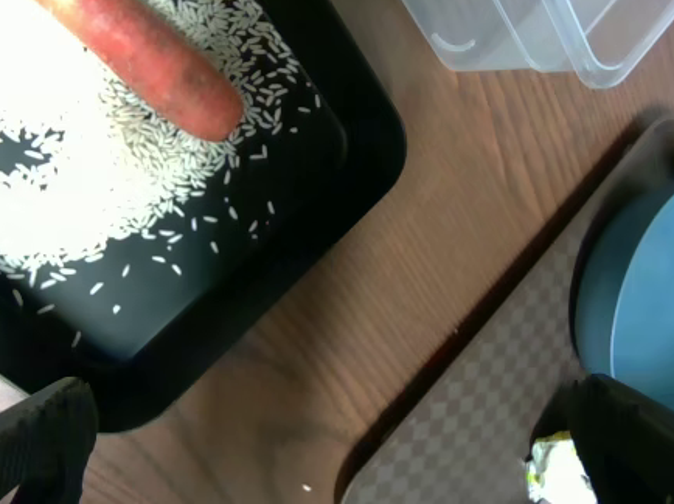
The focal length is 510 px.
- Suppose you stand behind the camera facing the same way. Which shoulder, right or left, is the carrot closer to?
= left
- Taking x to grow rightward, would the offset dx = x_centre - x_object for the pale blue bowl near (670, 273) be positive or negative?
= negative
